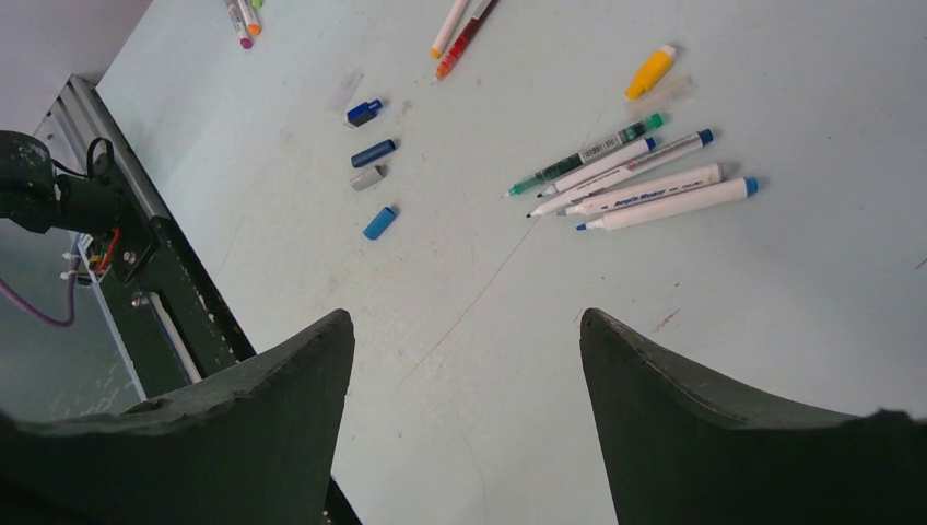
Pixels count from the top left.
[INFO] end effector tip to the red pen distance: 33.2 centimetres
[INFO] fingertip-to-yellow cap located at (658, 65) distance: 26.6 centimetres
